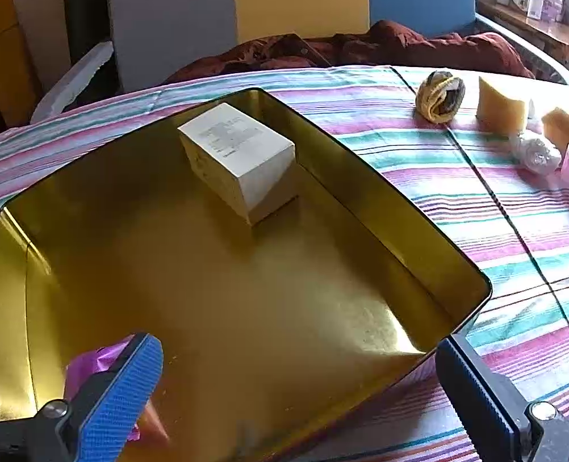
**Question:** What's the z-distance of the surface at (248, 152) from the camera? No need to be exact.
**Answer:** 0.24 metres

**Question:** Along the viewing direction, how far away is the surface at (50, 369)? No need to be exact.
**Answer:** 0.19 metres

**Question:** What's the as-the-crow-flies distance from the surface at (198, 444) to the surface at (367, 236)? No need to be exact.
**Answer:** 0.18 metres

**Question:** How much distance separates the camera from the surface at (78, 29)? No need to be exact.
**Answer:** 0.84 metres

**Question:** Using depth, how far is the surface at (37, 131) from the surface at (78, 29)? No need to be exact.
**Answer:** 0.68 metres

